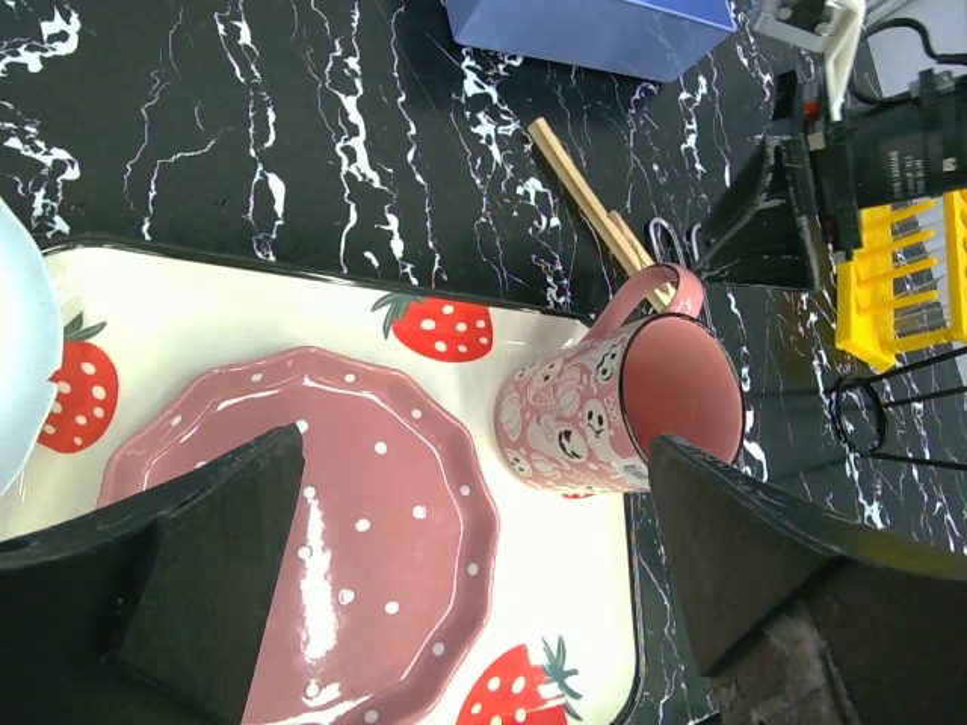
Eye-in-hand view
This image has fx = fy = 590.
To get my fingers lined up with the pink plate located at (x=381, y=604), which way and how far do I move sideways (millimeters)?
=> Left 52 millimeters.
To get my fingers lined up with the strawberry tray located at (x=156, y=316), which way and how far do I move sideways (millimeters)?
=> Left 160 millimeters.
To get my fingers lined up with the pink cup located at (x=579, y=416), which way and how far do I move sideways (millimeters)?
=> Right 47 millimeters.
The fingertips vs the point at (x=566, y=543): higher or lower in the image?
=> Higher.
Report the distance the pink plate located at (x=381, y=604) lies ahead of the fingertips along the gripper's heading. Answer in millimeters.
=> Approx. 21 millimeters.
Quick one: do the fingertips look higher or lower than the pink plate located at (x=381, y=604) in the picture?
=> Higher.
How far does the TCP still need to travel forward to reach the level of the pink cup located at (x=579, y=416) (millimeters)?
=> Approx. 88 millimeters.
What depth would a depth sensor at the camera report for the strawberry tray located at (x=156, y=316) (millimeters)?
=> Approx. 285 millimeters.
